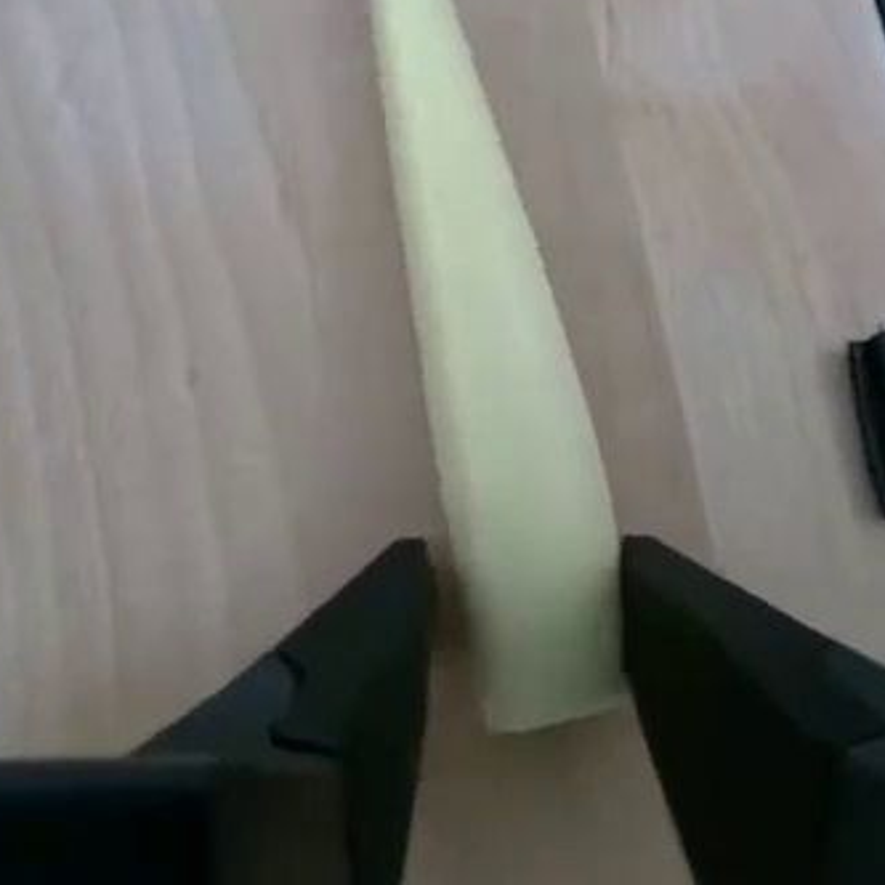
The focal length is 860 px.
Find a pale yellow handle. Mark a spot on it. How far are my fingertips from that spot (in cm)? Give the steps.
Where the fingertips would meet: pixel (515, 567), depth: about 11.0 cm
Pale yellow handle: pixel (524, 495), depth: about 10.4 cm
Ahead = object depth - fingertip depth = 10.4 - 11.0 = -0.6 cm
Right of the fingertips: about 0.1 cm
Down from the fingertips: about -1.0 cm
Distance = sqrt(ahead^2 + right^2 + down^2) = sqrt((-0.6)^2 + 0.1^2 + (-1.0)^2) = 1.2 cm
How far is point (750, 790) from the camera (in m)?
0.07
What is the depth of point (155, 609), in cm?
11.0
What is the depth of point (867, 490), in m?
0.12
